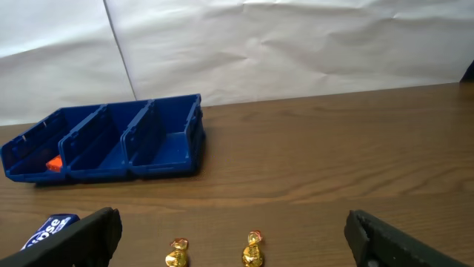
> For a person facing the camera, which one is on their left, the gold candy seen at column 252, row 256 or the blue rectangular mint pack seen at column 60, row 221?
the gold candy
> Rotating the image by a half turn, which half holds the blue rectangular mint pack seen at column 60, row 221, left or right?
right
